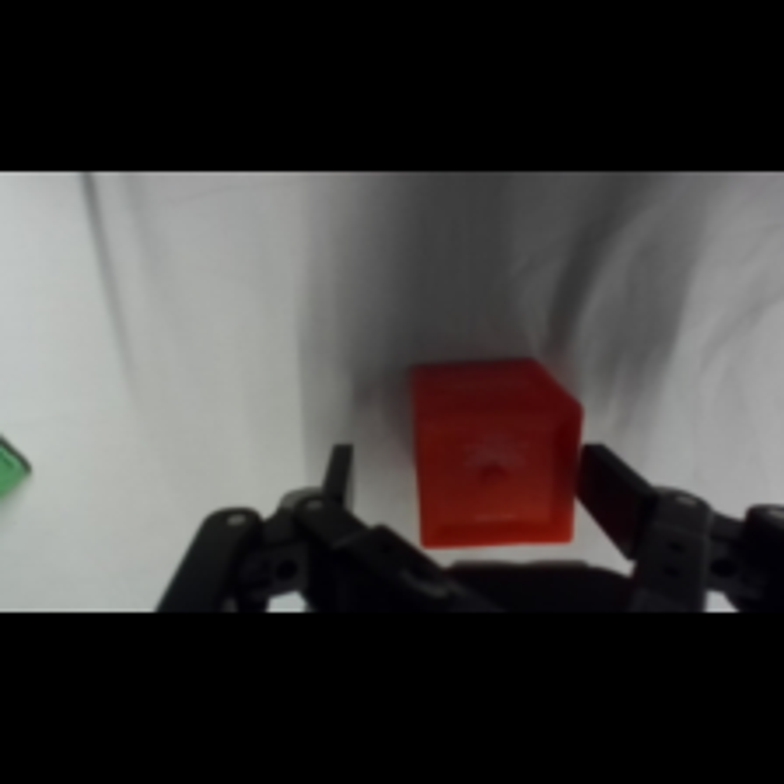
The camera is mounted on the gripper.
The width across the red cube at pixel column 495, row 453 works out to 6 centimetres.
In this image, the depth of the red cube at pixel column 495, row 453 is roughly 15 centimetres.
